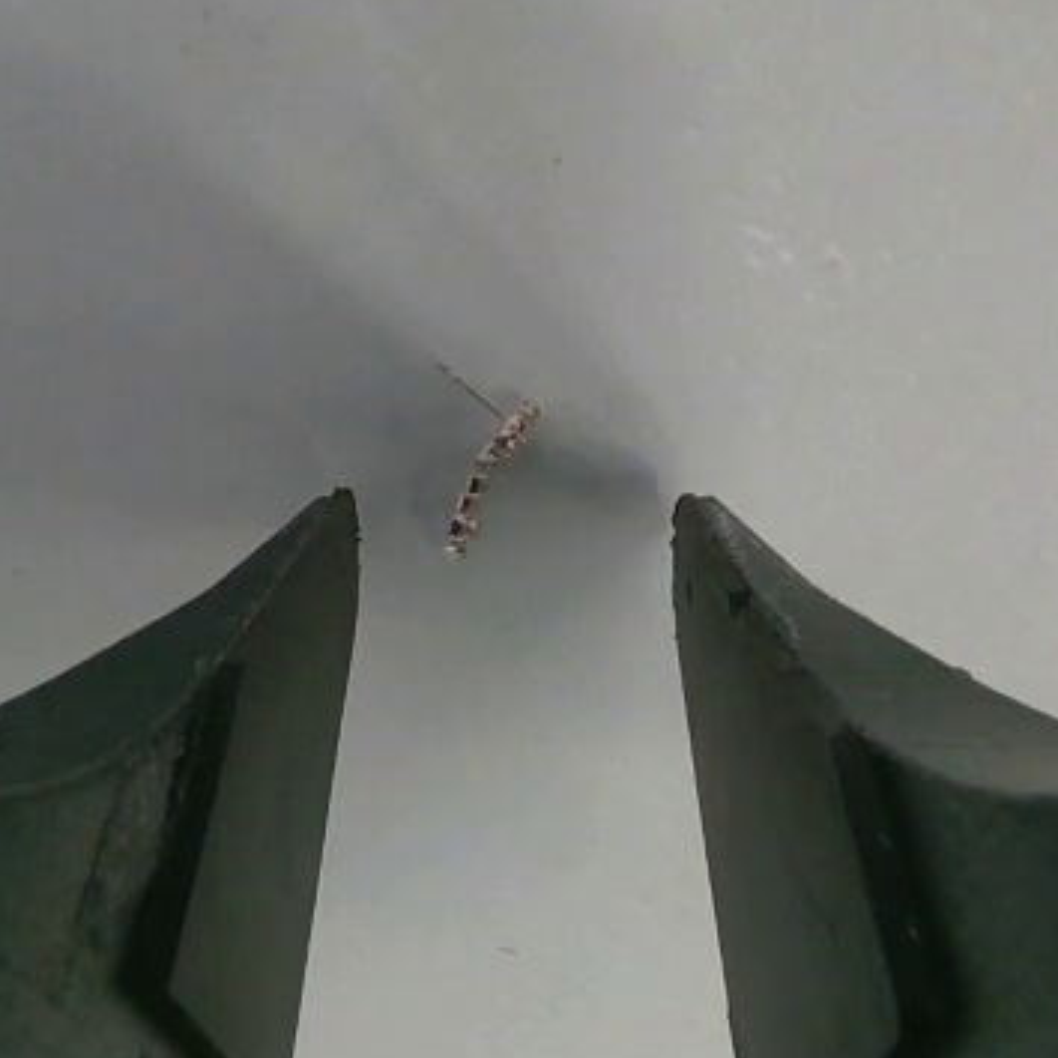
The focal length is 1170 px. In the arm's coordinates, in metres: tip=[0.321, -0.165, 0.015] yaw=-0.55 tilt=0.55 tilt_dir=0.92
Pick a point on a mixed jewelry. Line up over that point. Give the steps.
Mixed jewelry: at (479, 482)
Going straight down, the gripper lands at: (506, 497)
Error right in the picture ≈ -0.003 m
Error up in the picture ≈ 0.003 m
Picture right, in the arm's axes = (cos(yaw), sin(yaw)) = (cos(-0.55), sin(-0.55)) = (0.853, -0.523)
Picture up, in the arm's axes = (-sin(yaw), cos(yaw)) = (0.523, 0.853)
Move = error right · picture right + error up · picture up = -0.003 · (0.853, -0.523) + 0.003 · (0.523, 0.853) = (-0.001, 0.004) m
Target = tip + move = (0.321, -0.165) + (-0.001, 0.004) = (0.320, -0.161) m
Length of the move = √((-0.001)² + 0.004²) = 0.004 m
Lined up already (within 0.02 m)? 0.004 < 0.02, so yes
